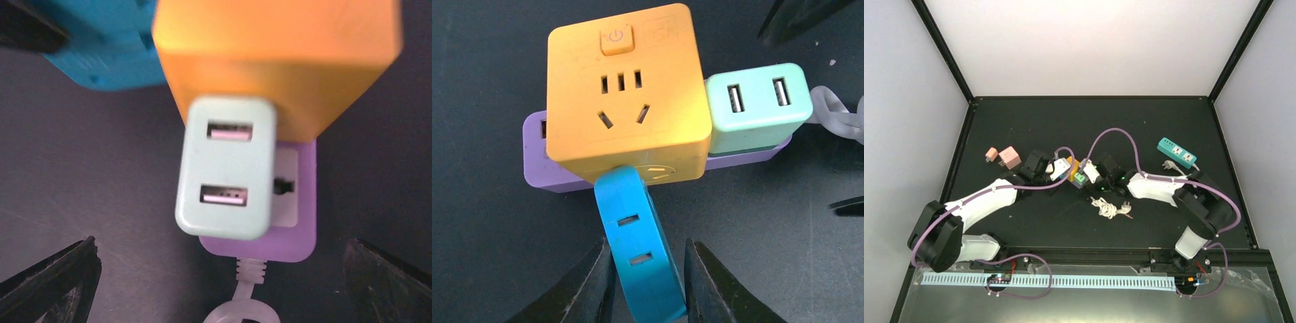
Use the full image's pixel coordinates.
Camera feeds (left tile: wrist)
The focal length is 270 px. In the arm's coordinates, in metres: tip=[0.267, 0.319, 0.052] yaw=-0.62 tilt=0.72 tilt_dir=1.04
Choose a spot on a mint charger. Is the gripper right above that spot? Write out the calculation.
Mint charger: at (226, 174)
Spot straight below the gripper: (223, 251)
Gap right in the picture ≈ 0.003 m
Gap up in the picture ≈ 0.021 m
Picture right, in the arm's axes = (cos(yaw), sin(yaw)) = (cos(-0.62), sin(-0.62)) = (0.814, -0.581)
Picture up, in the arm's axes = (-sin(yaw), cos(yaw)) = (0.581, 0.814)
Move = gap right · picture right + gap up · picture up = 0.003 · (0.814, -0.581) + 0.021 · (0.581, 0.814) = (0.015, 0.015) m
New position = tip + move = (0.267, 0.319) + (0.015, 0.015) = (0.282, 0.334) m
Distance to move = √(0.015² + 0.015²) = 0.021 m
Lined up (within 0.02 m)? 0.021 ≥ 0.02, so no
